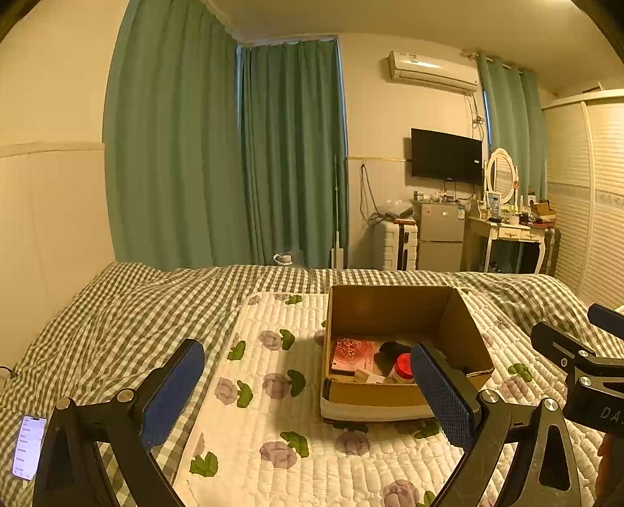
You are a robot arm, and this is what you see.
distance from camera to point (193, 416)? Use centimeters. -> about 20.9 centimeters
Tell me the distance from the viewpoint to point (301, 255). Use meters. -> about 2.252 meters
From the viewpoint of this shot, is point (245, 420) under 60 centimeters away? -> yes
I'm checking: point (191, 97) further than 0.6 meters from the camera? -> yes
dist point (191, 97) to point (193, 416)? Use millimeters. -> about 1596 millimeters
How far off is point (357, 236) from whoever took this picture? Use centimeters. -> about 227.5 centimeters
